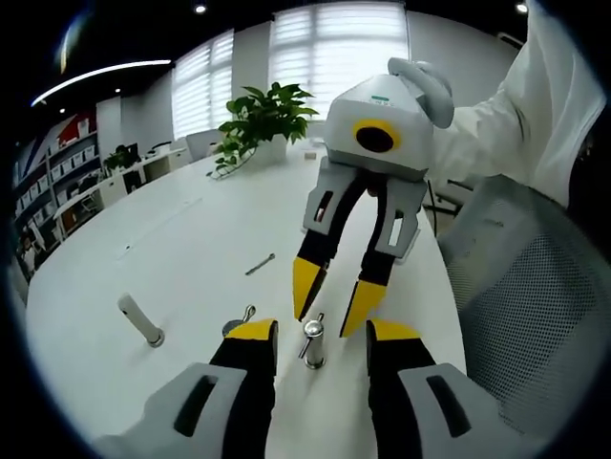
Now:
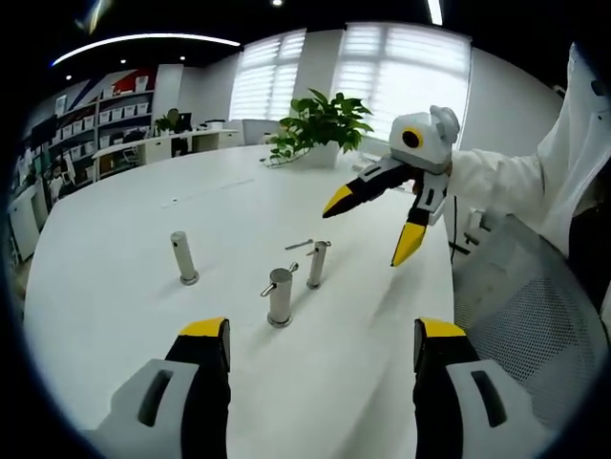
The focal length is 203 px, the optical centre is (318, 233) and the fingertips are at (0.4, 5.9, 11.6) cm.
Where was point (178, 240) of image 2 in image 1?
[125, 308]
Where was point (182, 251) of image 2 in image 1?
[136, 315]
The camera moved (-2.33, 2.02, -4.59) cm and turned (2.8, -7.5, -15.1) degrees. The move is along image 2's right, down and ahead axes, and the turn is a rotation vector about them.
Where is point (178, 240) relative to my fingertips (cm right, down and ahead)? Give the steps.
Match in image 1: (125, 308)
Lens distortion: too large to triangulate
Depth by eye ~ 18.1 cm
Right of the camera ~ -15.1 cm
Down from the camera ~ 0.8 cm
From the fingertips = (right, down, depth) - fingertips = (-15.1, 0.8, 18.1) - (0.4, 5.9, 11.6) = (-15.5, -5.1, 6.5) cm
Between the fingers? no
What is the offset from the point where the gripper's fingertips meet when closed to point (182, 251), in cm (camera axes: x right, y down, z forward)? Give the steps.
Match in image 1: (136, 315)
Lens distortion: too large to triangulate
Depth by eye ~ 19.0 cm
Right of the camera ~ -15.2 cm
Down from the camera ~ 2.0 cm
From the fingertips = (right, down, depth) - fingertips = (-15.2, 2.0, 19.0) - (0.4, 5.9, 11.6) = (-15.6, -3.9, 7.4) cm
Between the fingers? no
